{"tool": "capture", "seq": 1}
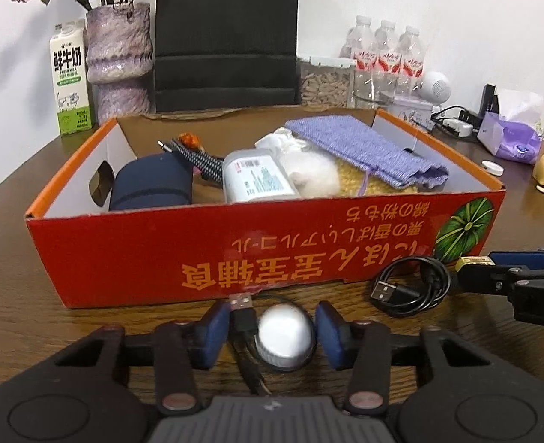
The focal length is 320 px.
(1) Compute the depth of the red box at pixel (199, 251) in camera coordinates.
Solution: Roughly 6.7 inches.
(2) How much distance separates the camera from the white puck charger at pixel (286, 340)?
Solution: 6.0 inches, roughly.
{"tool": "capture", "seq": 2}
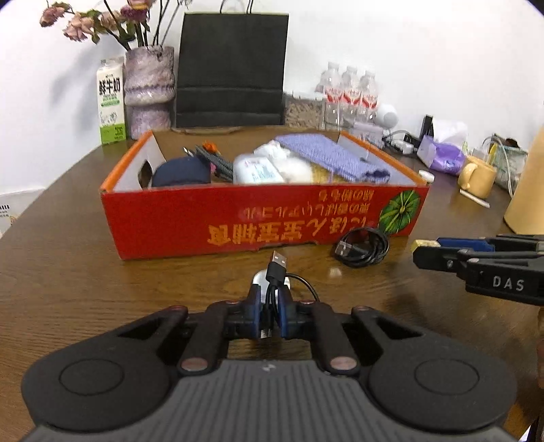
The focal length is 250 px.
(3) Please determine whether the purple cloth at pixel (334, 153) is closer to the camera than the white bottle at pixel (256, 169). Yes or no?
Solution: No.
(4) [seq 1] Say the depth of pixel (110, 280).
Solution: Approximately 6.7 inches.
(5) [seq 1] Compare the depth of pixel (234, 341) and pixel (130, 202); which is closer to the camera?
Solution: Pixel (234, 341) is nearer the lens.
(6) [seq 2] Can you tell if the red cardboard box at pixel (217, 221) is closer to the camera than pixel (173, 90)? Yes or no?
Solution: Yes.
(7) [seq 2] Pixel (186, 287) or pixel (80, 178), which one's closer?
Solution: Pixel (186, 287) is nearer the lens.
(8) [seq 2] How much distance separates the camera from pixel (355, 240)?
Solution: Somewhere near 9.8 inches.
